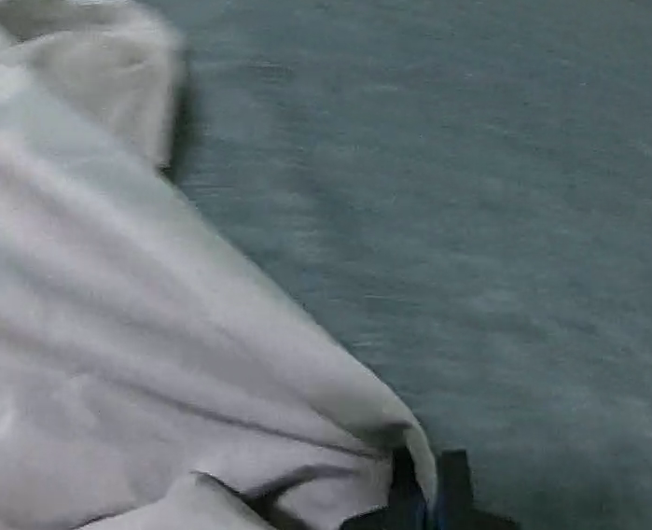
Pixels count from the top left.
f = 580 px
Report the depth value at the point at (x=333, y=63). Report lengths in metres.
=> 0.378 m
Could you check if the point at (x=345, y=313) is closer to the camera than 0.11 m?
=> No
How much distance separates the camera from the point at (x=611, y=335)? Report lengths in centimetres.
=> 24.5 cm
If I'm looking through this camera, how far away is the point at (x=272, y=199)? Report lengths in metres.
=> 0.305 m
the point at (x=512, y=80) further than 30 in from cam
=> No
